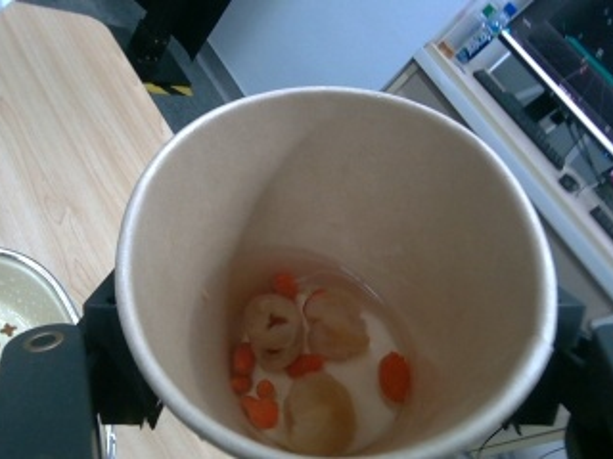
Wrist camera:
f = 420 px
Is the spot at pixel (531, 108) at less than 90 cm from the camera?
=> no
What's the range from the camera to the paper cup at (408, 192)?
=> about 9.9 cm
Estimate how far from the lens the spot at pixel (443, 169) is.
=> about 9.0 cm
